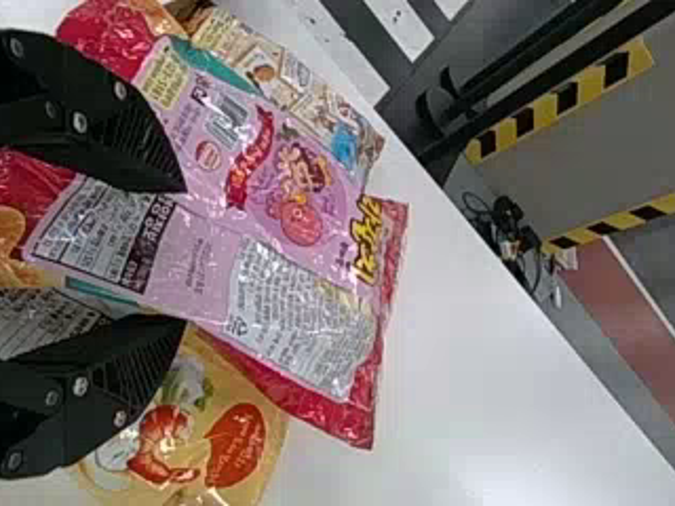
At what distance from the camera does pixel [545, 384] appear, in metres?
I'd say 0.554 metres.
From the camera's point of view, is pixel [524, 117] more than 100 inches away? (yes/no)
No
